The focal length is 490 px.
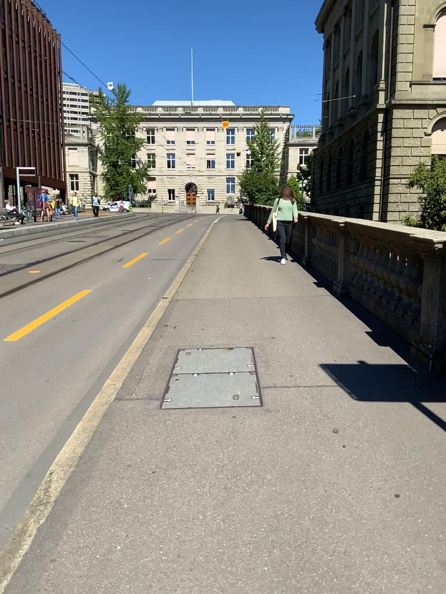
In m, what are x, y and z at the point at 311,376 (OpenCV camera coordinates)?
(0.70, 0.65, 3.95)

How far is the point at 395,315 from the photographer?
16.2 ft

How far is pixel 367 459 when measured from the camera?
2.65 m

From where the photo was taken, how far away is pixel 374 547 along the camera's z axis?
78.3 inches

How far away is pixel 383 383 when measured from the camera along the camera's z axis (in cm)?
378

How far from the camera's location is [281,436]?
295 cm

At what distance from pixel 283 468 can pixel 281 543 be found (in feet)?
1.89

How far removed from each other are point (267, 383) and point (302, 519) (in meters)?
1.67

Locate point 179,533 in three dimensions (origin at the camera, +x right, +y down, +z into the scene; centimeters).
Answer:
(-19, 102, 211)

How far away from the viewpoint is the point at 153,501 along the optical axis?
2.34 metres

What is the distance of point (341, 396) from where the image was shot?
3.53 meters

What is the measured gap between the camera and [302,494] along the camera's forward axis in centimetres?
236

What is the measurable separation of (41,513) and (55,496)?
5.4 inches

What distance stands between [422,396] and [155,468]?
196 cm

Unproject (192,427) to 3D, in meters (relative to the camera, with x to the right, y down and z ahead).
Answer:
(-0.20, 0.83, 3.11)

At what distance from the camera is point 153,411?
11.1 ft
